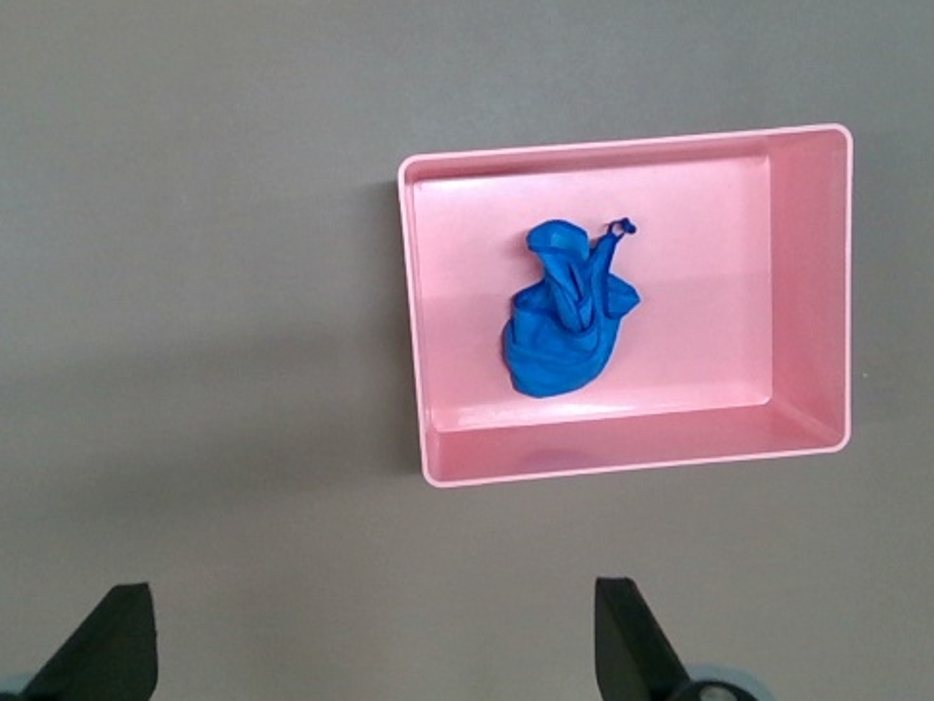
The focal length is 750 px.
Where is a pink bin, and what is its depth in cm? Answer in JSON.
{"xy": [725, 368], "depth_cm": 64.3}
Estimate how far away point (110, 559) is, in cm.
65.6
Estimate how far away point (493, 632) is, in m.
0.676
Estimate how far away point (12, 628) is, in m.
0.664
